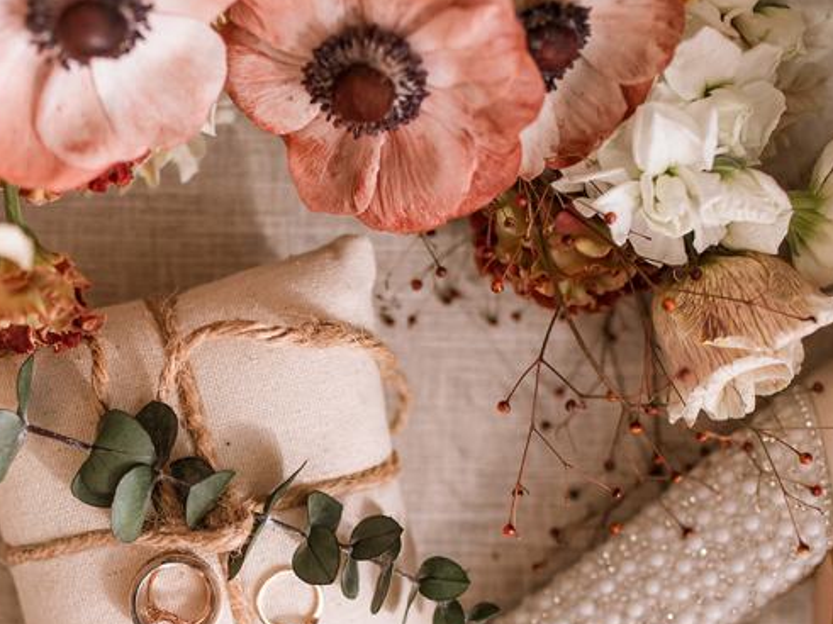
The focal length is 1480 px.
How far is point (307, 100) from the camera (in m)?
0.30
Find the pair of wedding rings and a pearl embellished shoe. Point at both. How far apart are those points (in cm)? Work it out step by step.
Pair of wedding rings: pixel (211, 604), depth ≈ 35.4 cm
Pearl embellished shoe: pixel (706, 551), depth ≈ 37.7 cm
Gap across the image ≈ 12.7 cm
Depth gap = 37.7 − 35.4 = 2.3 cm
Straight-line distance = √(gap across the image² + depth gap²) = √(12.7² + 2.3²) = 12.9 cm
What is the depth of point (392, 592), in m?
0.37
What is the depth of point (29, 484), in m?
0.36
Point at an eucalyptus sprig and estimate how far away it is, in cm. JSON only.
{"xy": [199, 485], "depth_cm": 34.4}
